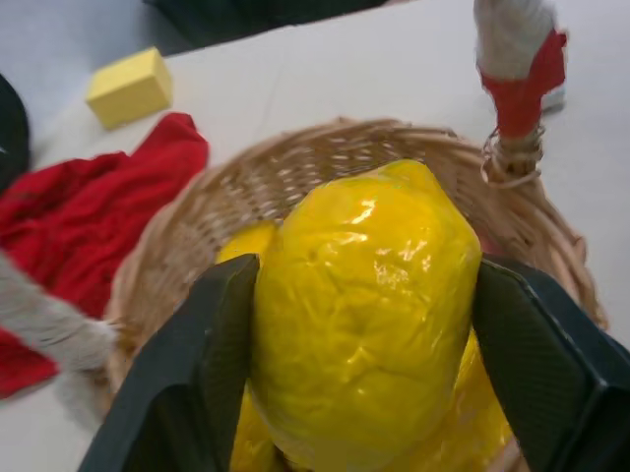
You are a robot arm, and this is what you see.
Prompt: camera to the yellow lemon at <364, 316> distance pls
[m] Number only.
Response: 0.075

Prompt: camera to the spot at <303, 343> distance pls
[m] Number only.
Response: 0.077

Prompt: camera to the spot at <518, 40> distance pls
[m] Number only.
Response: 0.122

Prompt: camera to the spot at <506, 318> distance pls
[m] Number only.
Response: 0.076

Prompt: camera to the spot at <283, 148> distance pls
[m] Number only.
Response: 0.231

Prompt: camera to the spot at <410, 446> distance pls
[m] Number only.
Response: 0.082

